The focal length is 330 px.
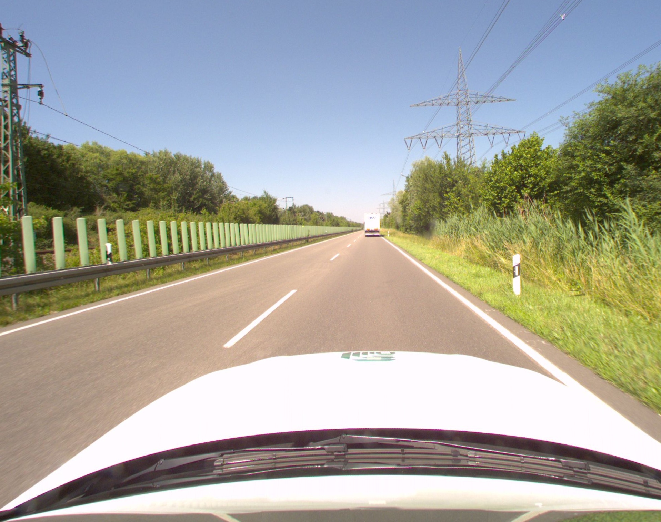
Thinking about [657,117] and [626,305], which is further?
[657,117]

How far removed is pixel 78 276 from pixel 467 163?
26.6 metres

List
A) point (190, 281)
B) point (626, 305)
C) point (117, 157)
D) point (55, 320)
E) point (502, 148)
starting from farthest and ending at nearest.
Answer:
point (117, 157)
point (502, 148)
point (190, 281)
point (55, 320)
point (626, 305)

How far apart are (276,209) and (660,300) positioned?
1340 inches

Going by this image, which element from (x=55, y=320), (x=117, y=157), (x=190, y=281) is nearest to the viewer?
(x=55, y=320)

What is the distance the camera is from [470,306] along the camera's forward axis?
6.12 m

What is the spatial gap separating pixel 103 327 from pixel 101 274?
3.96 metres

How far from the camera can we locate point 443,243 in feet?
61.7

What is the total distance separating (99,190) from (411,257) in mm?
53167

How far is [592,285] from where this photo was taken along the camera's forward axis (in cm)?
672

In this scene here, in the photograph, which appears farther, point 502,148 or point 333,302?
point 502,148

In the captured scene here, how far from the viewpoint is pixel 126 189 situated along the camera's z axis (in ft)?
199

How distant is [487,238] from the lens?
11.0 metres

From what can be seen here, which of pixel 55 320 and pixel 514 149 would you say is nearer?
pixel 55 320

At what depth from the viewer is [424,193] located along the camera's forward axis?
37342mm

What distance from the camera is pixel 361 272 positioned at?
443 inches

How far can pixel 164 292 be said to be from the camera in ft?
30.3

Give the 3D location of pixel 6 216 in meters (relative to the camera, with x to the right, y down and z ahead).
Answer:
(-8.72, -1.27, 9.95)

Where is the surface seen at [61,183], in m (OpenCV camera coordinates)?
(-33.84, -9.92, 45.49)

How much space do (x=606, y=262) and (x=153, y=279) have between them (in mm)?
11997

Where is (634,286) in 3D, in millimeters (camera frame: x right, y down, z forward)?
(5185, 440, 5266)

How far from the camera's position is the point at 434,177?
30.3 m

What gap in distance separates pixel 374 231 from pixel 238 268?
1805 inches
